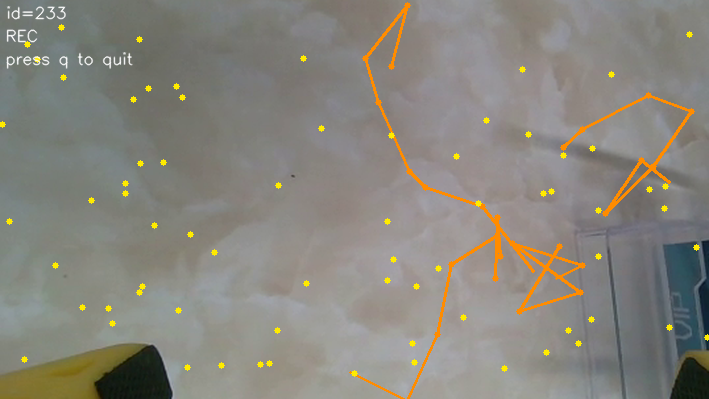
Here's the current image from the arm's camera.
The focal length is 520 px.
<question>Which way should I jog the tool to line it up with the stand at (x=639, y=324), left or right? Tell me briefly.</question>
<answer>Right for the stand at (x=639, y=324).</answer>
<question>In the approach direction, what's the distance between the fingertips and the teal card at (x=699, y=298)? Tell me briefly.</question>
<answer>Approximately 0.121 m.</answer>
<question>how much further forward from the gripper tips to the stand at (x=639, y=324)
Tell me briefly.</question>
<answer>0.141 m or so.</answer>
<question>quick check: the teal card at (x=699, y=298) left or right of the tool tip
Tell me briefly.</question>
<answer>It's right for the teal card at (x=699, y=298).</answer>
